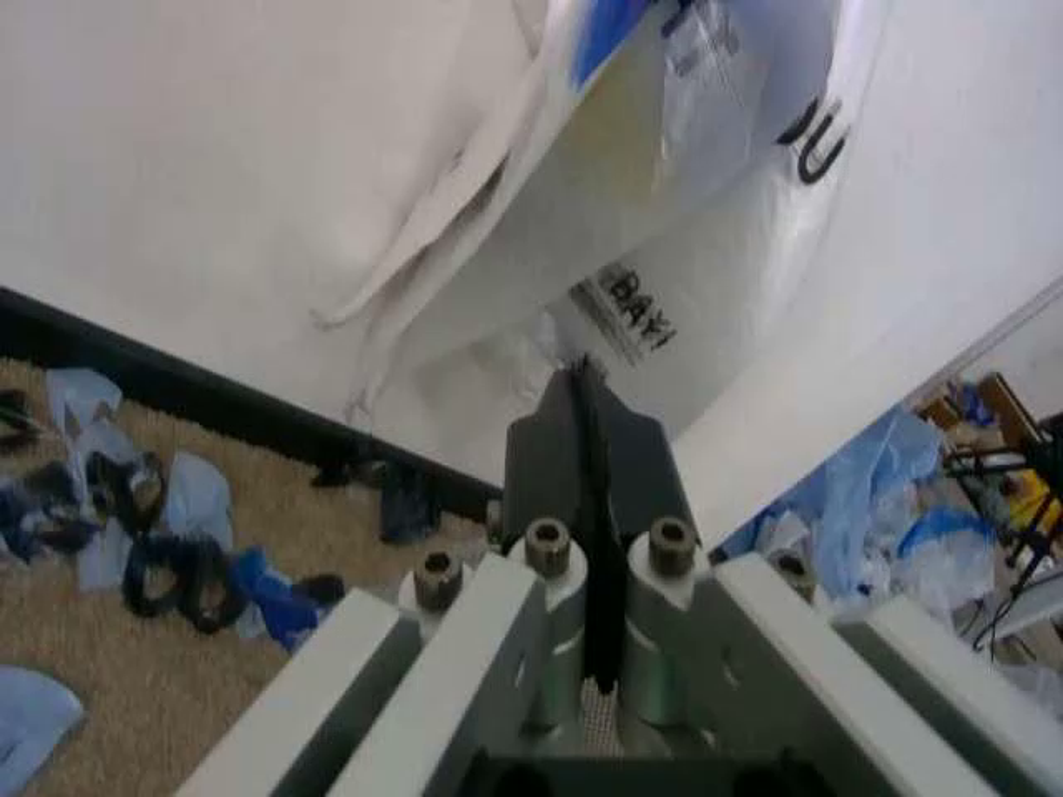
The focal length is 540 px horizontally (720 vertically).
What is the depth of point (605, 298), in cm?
41.2
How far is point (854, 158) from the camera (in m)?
0.435
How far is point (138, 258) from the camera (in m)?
0.391
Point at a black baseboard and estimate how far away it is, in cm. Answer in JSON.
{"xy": [42, 336], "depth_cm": 40.4}
